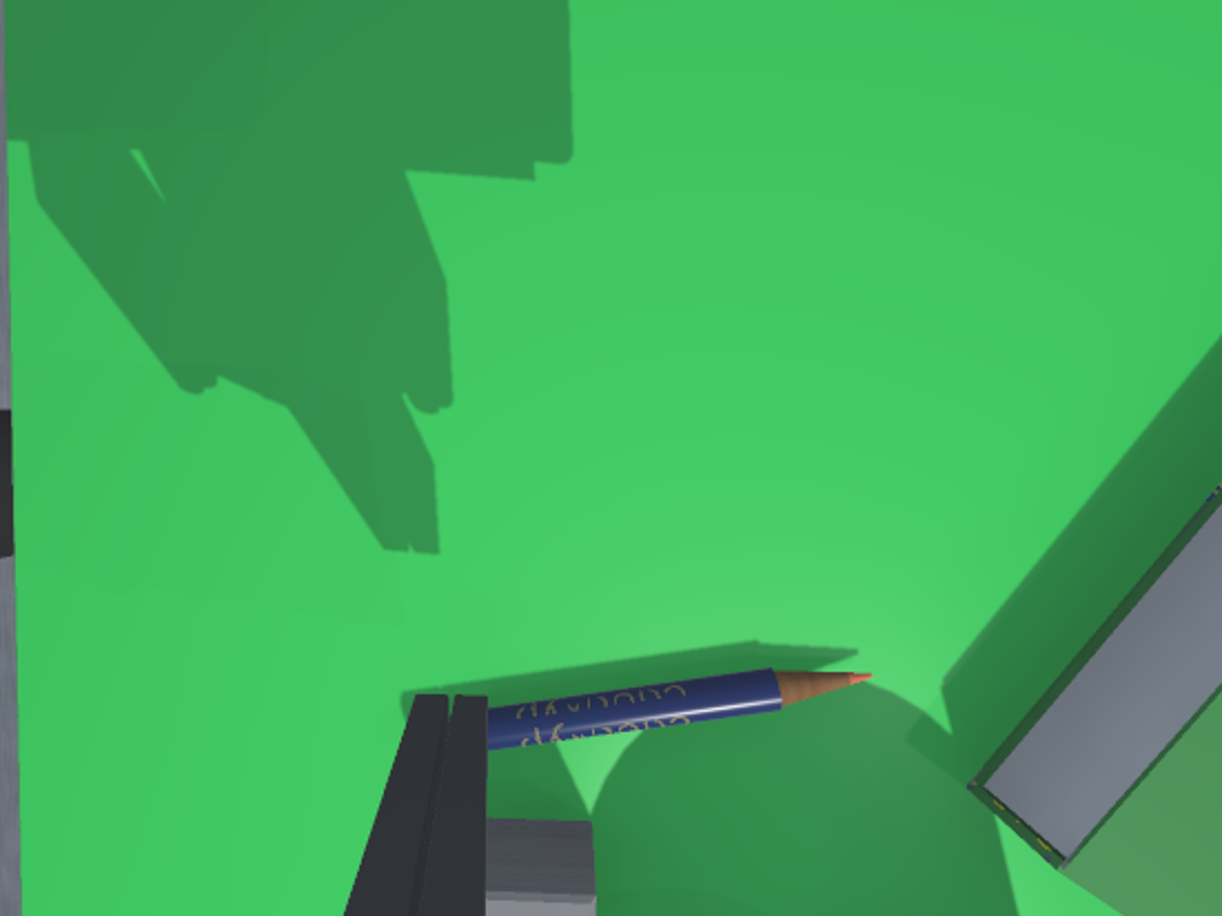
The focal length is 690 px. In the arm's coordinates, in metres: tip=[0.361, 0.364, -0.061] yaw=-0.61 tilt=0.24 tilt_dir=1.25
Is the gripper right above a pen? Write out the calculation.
Pen: at (657, 706)
Spot straight below the gripper: (483, 657)
Offset right in the image: about 0.036 m
Offset up in the image: about -0.006 m
Image right, in the arm's axes = (cos(yaw), sin(yaw)) = (cos(-0.61), sin(-0.61)) = (0.820, -0.573)
Image up, in the arm's axes = (-sin(yaw), cos(yaw)) = (0.573, 0.820)
Move = offset right * image right + offset up * image up = 0.036 * (0.820, -0.573) + (-0.006) * (0.573, 0.820) = (0.026, -0.026) m
Goal = tip + move = (0.361, 0.364) + (0.026, -0.026) = (0.387, 0.338) m
Length of the move = sqrt(0.026^2 + (-0.026)^2) = 0.037 m
Lined up (within 0.02 m)? 0.037 >= 0.02, so no
